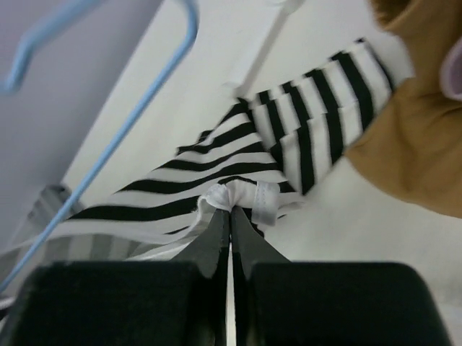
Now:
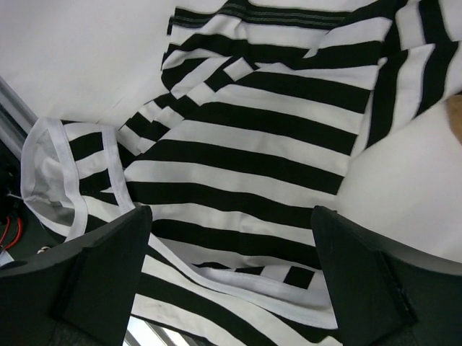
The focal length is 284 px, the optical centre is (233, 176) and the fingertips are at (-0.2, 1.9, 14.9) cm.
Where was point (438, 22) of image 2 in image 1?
[302, 107]
